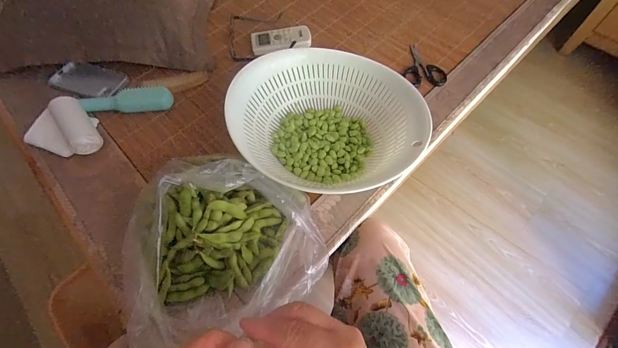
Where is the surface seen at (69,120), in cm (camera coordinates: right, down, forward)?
(-40.8, -9.2, 50.0)

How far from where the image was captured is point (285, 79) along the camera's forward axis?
495mm

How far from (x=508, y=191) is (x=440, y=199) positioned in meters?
0.213

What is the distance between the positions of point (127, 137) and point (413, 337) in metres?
0.563

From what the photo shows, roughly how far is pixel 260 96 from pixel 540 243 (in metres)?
0.963

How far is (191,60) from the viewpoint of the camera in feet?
1.982

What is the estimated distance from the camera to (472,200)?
3.181ft

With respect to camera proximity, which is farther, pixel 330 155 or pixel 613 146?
pixel 613 146

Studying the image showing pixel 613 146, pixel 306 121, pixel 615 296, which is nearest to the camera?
pixel 306 121

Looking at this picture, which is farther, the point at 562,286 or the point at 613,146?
the point at 613,146

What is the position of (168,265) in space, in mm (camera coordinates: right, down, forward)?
(-179, 116, 374)

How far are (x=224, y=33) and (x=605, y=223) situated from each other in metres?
1.213

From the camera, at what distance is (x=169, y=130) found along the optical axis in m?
0.530

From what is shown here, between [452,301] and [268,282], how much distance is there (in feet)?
2.232

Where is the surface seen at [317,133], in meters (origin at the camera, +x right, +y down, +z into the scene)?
(0.014, -0.066, 0.477)

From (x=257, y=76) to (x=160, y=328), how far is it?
1.205 feet

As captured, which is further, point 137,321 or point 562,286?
point 562,286

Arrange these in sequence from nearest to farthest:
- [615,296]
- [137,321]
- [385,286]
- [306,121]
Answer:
[137,321], [385,286], [306,121], [615,296]

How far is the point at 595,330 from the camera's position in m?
0.760

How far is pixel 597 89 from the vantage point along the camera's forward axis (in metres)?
1.112

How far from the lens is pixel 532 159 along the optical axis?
1010mm

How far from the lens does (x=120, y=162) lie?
506 mm

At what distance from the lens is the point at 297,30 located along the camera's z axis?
624 mm
